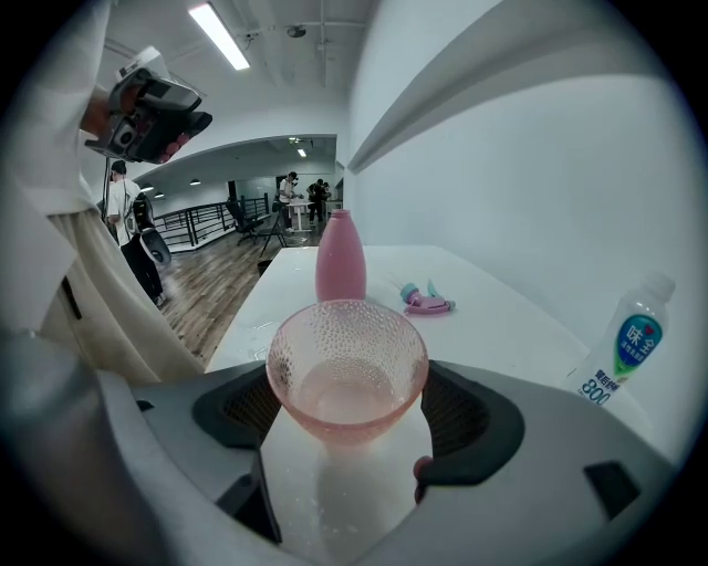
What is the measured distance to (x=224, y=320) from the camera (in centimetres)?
128.8

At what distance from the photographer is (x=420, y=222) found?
0.83 meters

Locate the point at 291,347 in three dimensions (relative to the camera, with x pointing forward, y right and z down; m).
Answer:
(0.087, -0.034, 0.037)

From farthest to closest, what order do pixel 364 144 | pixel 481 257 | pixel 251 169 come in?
pixel 251 169 → pixel 364 144 → pixel 481 257

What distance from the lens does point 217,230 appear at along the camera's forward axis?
365.4 centimetres

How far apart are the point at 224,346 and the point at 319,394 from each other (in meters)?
0.17

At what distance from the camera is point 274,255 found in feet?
9.00

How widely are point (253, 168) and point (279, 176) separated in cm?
79.6

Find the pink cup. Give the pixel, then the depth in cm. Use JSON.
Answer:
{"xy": [346, 370], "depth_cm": 10.4}

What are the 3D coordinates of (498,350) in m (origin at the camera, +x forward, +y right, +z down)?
(0.179, 0.203, 0.097)

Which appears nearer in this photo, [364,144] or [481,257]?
[481,257]

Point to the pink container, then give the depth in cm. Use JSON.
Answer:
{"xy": [340, 258], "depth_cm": 22.6}

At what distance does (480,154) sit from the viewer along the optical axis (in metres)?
0.39

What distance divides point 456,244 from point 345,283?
0.55 metres

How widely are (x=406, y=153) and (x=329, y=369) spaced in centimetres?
125.2

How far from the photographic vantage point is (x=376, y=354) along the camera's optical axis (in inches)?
3.87

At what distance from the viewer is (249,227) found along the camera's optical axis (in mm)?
3334

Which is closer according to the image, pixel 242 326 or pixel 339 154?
pixel 242 326

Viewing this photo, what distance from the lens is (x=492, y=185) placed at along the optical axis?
0.38 meters
